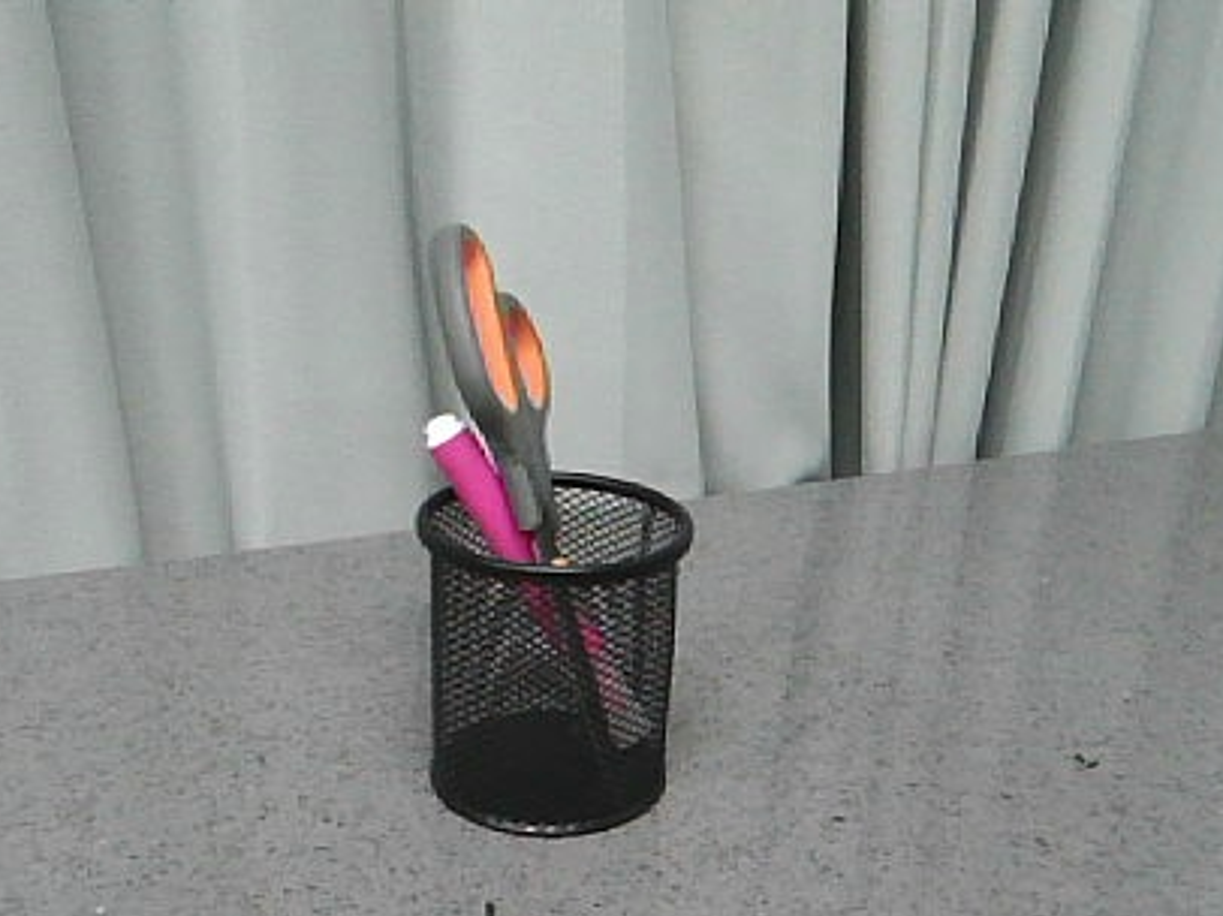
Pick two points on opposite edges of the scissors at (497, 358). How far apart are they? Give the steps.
True span ~ 10.3 cm
Edge pixels: (454, 227), (557, 536)
Span in pixels = sqrt((557 - 454)**2 + (536 - 227)**2) = 326 px
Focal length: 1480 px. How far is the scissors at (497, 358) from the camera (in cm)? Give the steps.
Distance = focal length * true span / span in pixels = 1480 * 10.3 / 326 = 46.8 cm
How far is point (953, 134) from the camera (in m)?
0.76
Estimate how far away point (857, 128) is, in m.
0.75
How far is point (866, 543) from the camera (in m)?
0.72
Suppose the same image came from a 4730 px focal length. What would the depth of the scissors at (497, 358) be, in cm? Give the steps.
Distance = focal length * true span / span in pixels = 4730 * 10.3 / 326 = 149.4 cm
